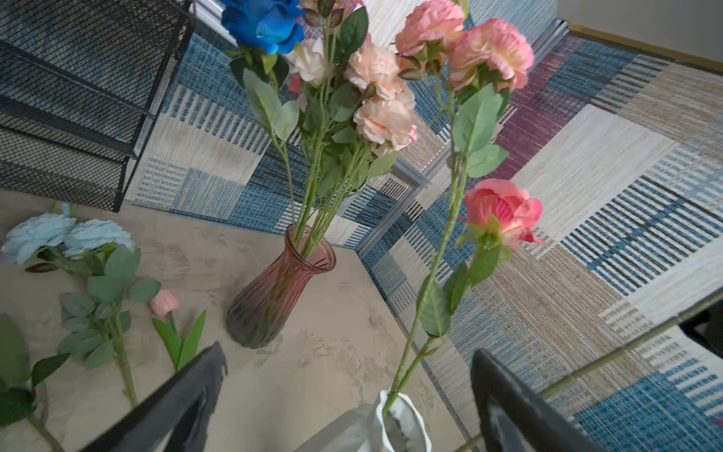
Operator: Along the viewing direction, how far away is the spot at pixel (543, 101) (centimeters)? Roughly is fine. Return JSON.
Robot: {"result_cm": 71}
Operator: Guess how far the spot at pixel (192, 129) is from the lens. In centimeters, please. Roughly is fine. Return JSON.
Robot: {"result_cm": 49}
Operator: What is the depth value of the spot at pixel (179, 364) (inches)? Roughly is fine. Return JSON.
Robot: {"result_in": 14}
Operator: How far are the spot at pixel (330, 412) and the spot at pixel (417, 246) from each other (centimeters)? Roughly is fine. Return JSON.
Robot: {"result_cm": 57}
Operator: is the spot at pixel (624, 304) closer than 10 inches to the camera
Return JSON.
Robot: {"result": false}
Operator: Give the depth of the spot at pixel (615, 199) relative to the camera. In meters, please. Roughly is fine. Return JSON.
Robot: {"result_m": 0.58}
